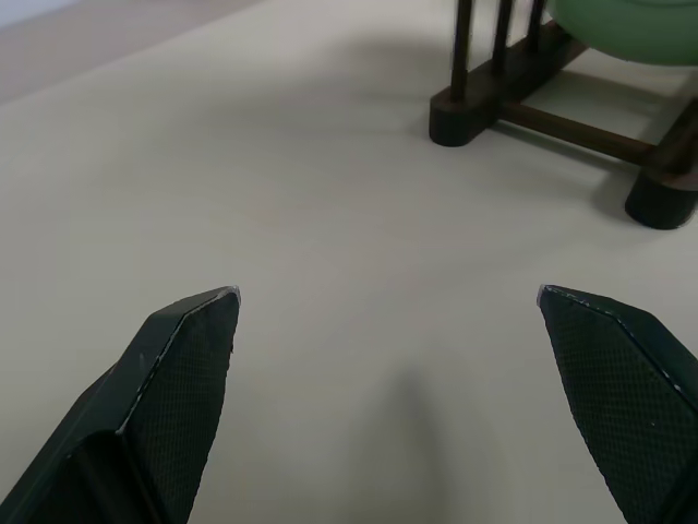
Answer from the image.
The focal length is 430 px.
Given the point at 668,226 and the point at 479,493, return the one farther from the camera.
the point at 668,226
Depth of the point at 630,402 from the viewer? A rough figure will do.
roughly 70 mm
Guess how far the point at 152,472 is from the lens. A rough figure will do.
roughly 61 mm
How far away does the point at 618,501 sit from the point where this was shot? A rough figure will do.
roughly 73 mm
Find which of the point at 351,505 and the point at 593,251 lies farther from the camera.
the point at 593,251
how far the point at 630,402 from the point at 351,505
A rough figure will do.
roughly 71 mm
